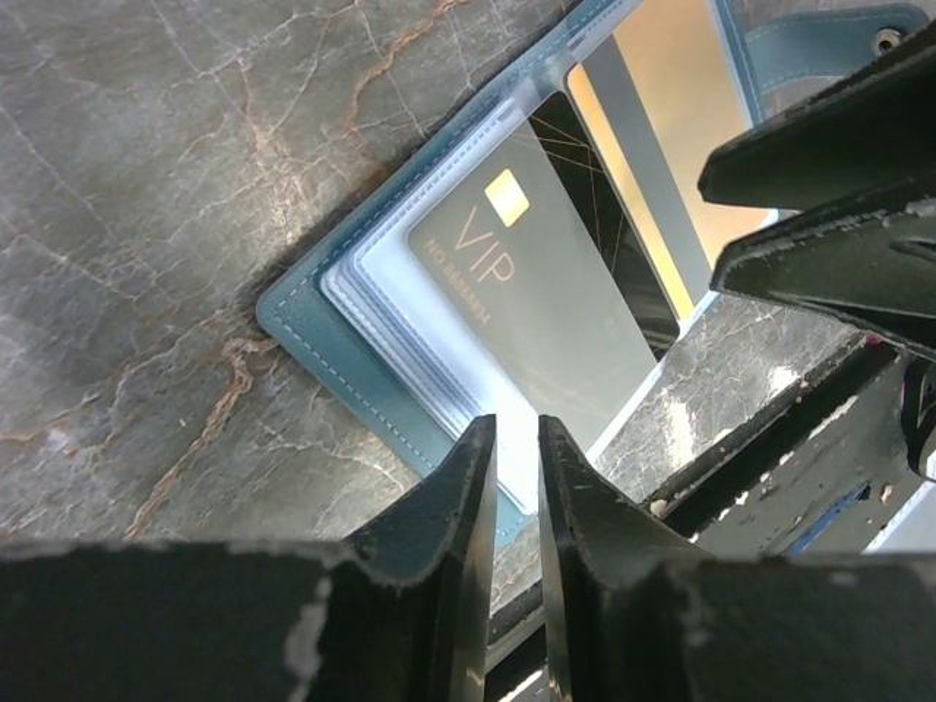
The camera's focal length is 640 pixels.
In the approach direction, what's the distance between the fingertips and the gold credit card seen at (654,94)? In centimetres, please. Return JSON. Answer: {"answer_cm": 8.0}
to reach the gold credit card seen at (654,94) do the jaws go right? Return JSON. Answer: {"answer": true}
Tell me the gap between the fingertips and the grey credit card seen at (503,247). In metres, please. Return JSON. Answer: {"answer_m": 0.043}
